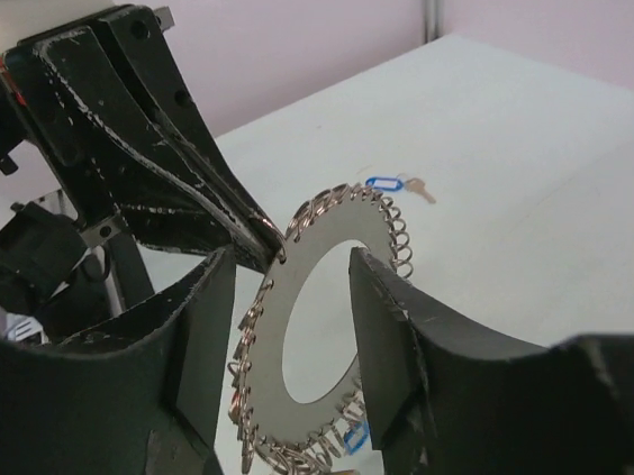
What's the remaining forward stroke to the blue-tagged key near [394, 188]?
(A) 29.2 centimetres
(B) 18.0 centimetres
A
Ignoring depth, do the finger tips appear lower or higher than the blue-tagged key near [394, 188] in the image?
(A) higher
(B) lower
B
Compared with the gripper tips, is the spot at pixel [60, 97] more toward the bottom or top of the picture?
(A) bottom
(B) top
B
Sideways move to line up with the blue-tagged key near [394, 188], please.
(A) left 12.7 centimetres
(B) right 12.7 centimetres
B
